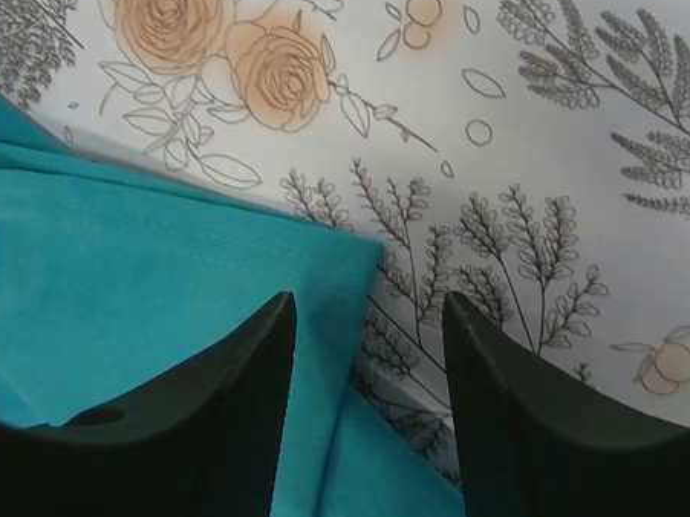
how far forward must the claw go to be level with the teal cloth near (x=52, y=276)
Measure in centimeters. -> 2.5 centimeters
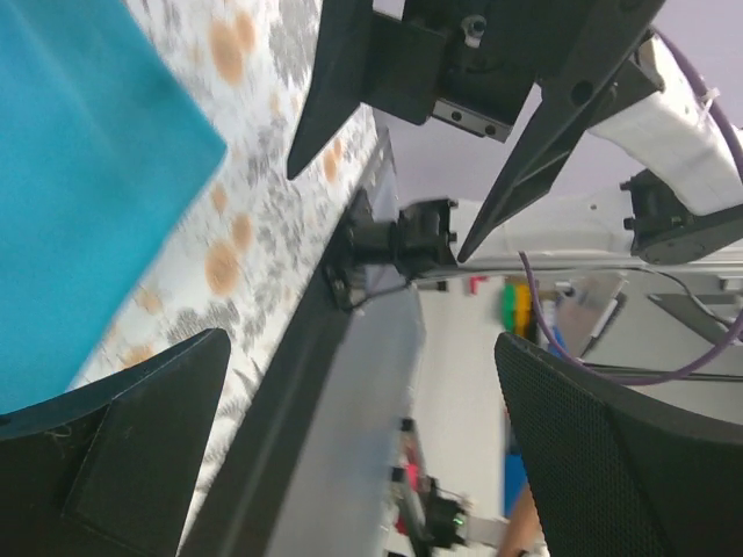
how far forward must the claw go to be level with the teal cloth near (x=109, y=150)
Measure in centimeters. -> 12.5 centimeters
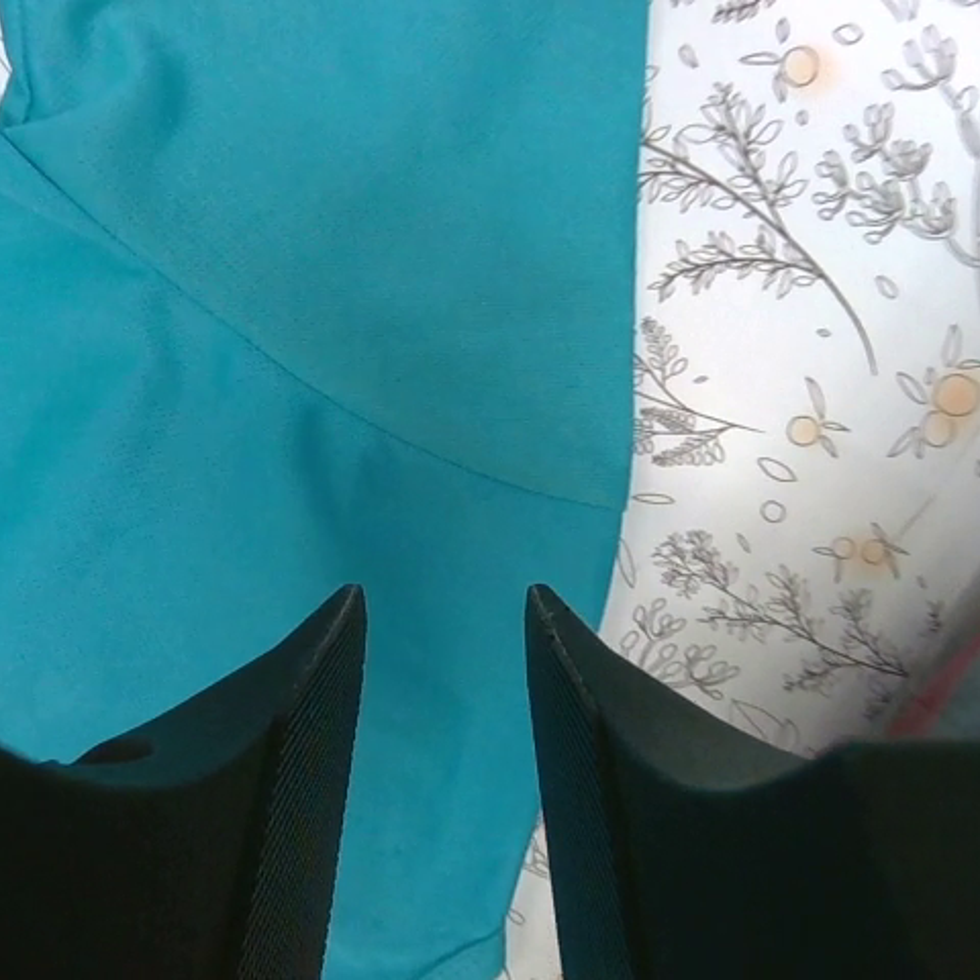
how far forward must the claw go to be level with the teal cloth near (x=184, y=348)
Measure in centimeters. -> 7.4 centimeters
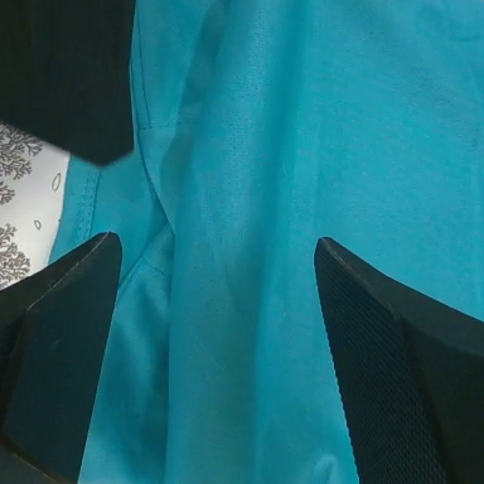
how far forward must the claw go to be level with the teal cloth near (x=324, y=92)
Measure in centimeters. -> 7.4 centimeters
